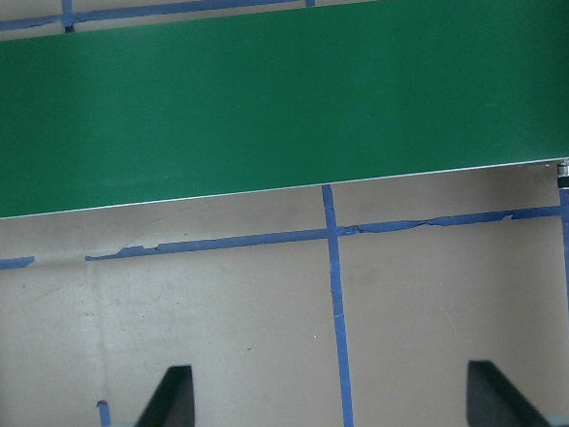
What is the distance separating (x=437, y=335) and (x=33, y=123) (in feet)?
1.396

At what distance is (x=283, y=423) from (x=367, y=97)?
1.089 ft

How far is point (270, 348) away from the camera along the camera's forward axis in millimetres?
460

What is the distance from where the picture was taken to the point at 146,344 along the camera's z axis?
1.515ft

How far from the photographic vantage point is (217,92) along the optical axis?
15.15 inches

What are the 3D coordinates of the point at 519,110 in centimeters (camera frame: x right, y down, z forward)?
(19.8, -8.7, 37.5)

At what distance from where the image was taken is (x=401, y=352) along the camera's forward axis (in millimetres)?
458

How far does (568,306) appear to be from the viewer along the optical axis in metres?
0.453

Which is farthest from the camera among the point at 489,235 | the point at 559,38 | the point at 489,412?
the point at 489,235

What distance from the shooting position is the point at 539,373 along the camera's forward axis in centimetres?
45.7

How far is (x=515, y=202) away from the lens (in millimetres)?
449

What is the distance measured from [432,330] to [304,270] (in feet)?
0.473

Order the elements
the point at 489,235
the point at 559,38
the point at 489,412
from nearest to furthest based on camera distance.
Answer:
the point at 489,412, the point at 559,38, the point at 489,235

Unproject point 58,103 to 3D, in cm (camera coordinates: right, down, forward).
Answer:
(-19.1, -9.3, 38.5)

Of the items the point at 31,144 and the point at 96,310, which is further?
the point at 96,310

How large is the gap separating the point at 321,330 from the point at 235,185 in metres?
0.180

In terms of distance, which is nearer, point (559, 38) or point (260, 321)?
point (559, 38)

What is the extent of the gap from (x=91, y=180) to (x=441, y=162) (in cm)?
29.6

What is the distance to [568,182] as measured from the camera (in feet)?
1.334

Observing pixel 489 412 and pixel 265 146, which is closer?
pixel 489 412

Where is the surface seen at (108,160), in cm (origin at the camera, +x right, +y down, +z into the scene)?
(-15.0, -4.5, 38.6)

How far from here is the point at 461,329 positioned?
456 mm

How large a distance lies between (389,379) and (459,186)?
0.209 meters
